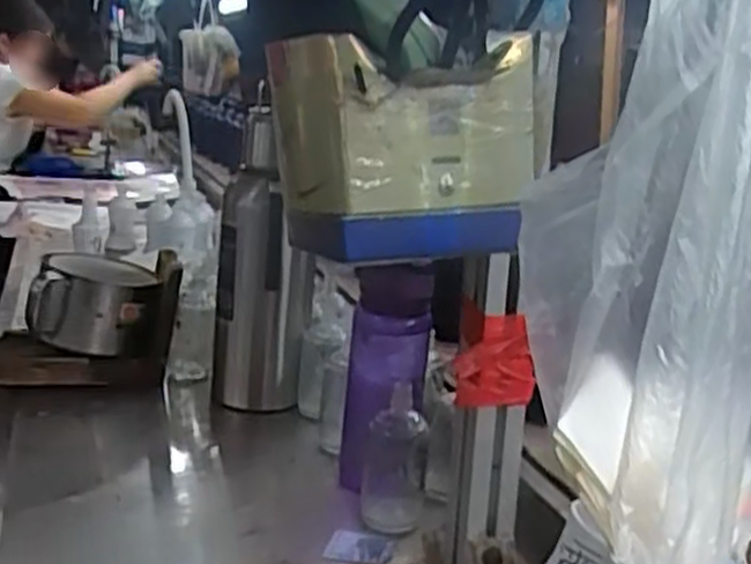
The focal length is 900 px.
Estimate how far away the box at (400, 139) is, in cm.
59.7
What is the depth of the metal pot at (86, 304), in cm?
106.8
